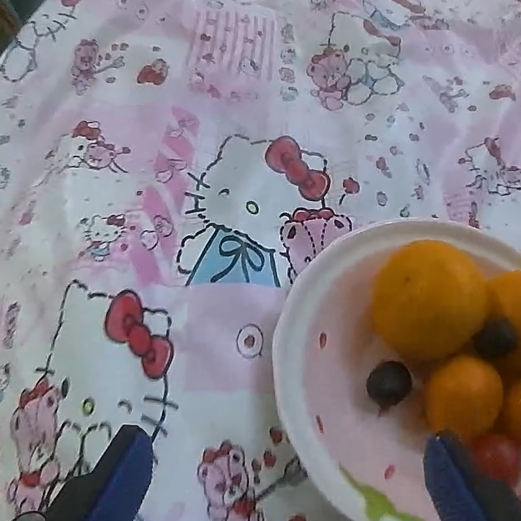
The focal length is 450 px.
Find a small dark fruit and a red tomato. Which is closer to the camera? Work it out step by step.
Small dark fruit: at (390, 381), depth ≈ 22.1 cm
Red tomato: at (498, 456), depth ≈ 19.5 cm
Comparison: 19.5 < 22.1
Closer to the camera: red tomato
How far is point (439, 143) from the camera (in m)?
0.314
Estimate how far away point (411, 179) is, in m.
0.291
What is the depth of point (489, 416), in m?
0.202
